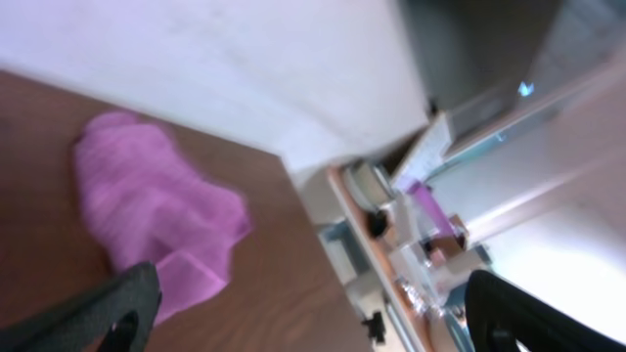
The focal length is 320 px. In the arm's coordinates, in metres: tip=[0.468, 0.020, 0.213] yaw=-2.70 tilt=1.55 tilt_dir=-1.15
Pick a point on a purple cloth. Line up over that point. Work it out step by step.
Purple cloth: at (166, 219)
Spot straight below the gripper: below the picture
Error right in the picture ≈ -0.014 m
Error up in the picture ≈ 0.202 m
Picture right, in the arm's axes = (cos(yaw), sin(yaw)) = (cos(-2.70), sin(-2.70)) = (-0.904, -0.427)
Picture up, in the arm's axes = (-sin(yaw), cos(yaw)) = (0.427, -0.904)
Move = error right * picture right + error up * picture up = -0.014 * (-0.904, -0.427) + 0.202 * (0.427, -0.904) = (0.099, -0.177) m
Goal = tip + move = (0.468, 0.020) + (0.099, -0.177) = (0.567, -0.157) m
Distance to move = sqrt(0.099^2 + (-0.177)^2) = 0.203 m
Lined up before moving (within 0.02 m)? 0.203 >= 0.02, so no
